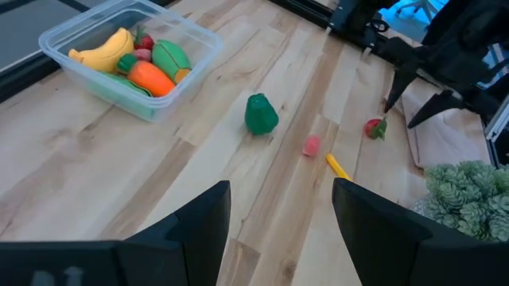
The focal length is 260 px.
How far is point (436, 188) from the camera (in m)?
0.305
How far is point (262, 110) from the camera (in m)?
0.355
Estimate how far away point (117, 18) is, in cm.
37.9
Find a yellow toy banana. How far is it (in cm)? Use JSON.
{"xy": [99, 59], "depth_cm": 33.9}
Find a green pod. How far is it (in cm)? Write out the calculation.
Pixel: (170, 59)
Edge pixels: (161, 69), (181, 47)
Apparent span = sqrt((181 - 161)^2 + (69 - 47)^2) = 30 px
Physical span ≈ 4.5 cm
Depth = focal length * physical span / apparent span = 260 * 4.5 / 30 = 39.0 cm
